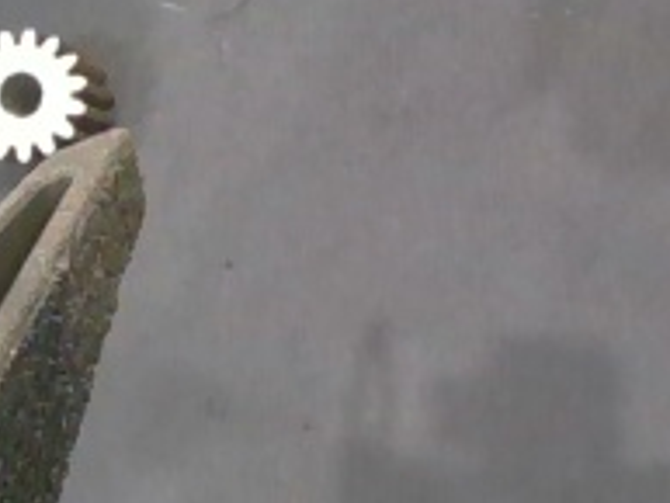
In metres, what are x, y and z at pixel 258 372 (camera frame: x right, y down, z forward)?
(-0.024, 0.039, 0.376)

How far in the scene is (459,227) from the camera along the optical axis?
366mm

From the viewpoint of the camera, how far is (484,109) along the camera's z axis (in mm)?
366

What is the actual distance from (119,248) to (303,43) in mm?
256

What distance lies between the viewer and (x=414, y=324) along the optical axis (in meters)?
0.367

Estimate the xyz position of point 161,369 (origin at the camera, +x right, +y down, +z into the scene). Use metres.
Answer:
(-0.055, 0.038, 0.382)

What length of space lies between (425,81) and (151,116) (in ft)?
0.304

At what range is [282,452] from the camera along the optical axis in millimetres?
373

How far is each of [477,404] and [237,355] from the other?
80 millimetres

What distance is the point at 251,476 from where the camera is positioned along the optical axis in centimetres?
37.5

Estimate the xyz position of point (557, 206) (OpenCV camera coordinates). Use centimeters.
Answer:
(7.3, -1.5, 36.1)

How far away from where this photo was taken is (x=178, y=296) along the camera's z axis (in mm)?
382

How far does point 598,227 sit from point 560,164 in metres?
0.024

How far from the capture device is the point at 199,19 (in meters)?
0.385

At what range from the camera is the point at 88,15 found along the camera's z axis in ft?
1.285

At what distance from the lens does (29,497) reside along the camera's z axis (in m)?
0.102

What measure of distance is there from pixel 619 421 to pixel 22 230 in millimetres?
278

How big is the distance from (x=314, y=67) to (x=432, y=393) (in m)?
0.114
